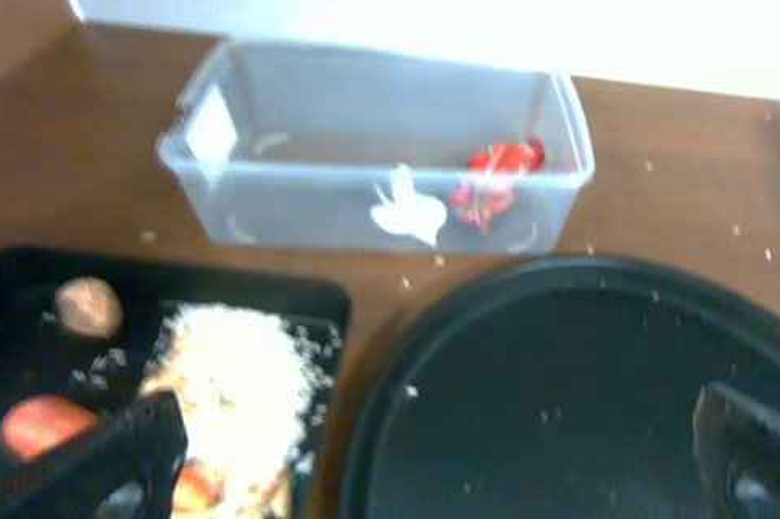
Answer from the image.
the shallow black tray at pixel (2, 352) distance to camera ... 36 centimeters.
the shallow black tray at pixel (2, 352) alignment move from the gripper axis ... 30 centimeters left and 16 centimeters down.
